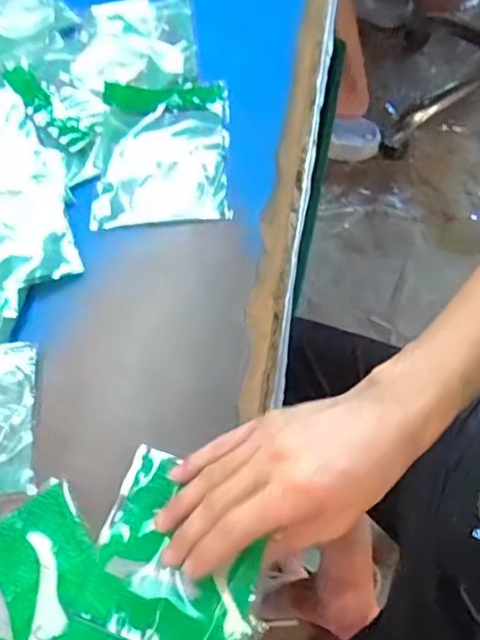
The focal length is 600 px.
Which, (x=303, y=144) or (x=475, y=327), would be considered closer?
(x=475, y=327)

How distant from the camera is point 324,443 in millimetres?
336

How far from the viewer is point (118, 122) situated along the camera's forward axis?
1.718 feet

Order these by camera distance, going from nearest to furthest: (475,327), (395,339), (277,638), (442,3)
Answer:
1. (475,327)
2. (277,638)
3. (395,339)
4. (442,3)

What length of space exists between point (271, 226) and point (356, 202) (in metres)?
0.97

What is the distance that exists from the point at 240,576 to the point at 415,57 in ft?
4.86

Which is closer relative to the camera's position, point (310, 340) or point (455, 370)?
point (455, 370)

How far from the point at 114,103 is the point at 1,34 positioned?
14.6 cm

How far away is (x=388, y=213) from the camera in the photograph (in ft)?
4.46

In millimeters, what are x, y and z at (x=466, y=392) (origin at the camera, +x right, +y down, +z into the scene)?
(139, 45, 365)

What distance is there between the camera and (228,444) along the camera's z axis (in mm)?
366

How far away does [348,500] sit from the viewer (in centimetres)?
33.7

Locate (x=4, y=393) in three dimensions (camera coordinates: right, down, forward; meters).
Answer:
(-0.168, 0.053, 0.425)

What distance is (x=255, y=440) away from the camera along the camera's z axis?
350 mm

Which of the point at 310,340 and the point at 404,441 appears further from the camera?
the point at 310,340

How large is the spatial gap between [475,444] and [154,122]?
15.40 inches

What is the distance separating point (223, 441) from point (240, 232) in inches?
6.81

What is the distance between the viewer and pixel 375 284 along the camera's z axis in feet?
4.11

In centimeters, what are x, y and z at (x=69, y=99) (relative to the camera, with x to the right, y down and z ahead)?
(-14.7, -19.0, 54.2)

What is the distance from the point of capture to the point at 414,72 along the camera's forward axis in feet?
5.10

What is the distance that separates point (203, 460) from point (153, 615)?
96 millimetres

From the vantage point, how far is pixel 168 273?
0.46 meters

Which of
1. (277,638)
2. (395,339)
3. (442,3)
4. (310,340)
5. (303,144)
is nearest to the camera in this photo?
(303,144)
